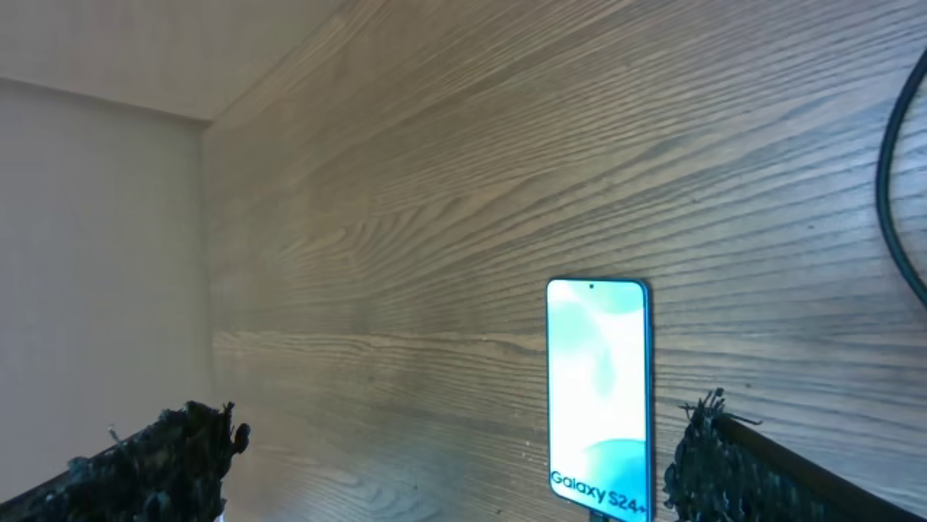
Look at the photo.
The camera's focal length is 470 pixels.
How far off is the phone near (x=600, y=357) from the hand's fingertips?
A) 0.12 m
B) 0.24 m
B
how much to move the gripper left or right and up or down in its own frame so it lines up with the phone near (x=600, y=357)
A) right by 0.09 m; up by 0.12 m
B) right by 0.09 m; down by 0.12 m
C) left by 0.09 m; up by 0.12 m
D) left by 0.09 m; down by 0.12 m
B
